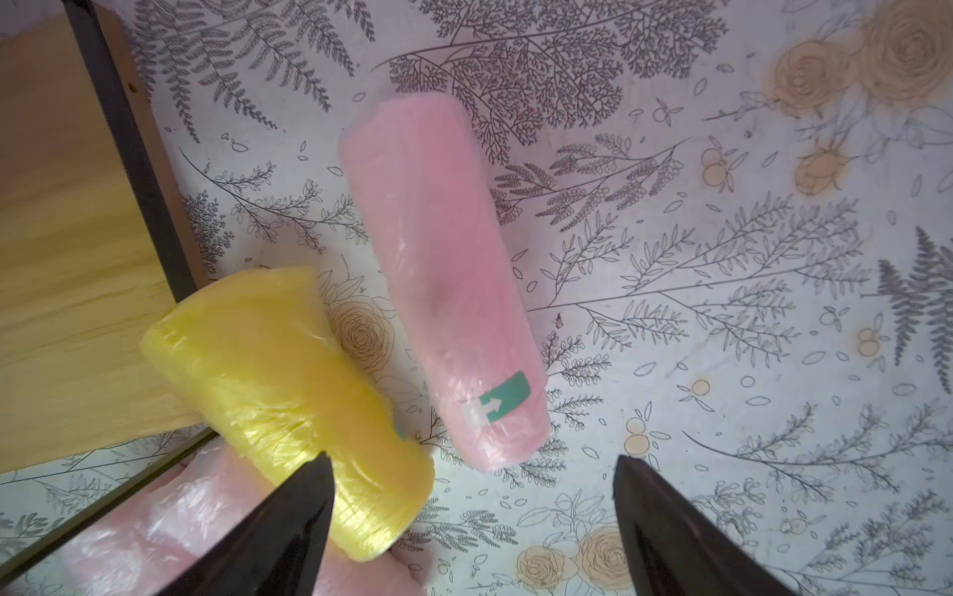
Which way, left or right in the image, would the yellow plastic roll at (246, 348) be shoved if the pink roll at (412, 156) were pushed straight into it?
left
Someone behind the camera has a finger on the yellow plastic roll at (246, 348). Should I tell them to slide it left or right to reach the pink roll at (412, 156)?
right
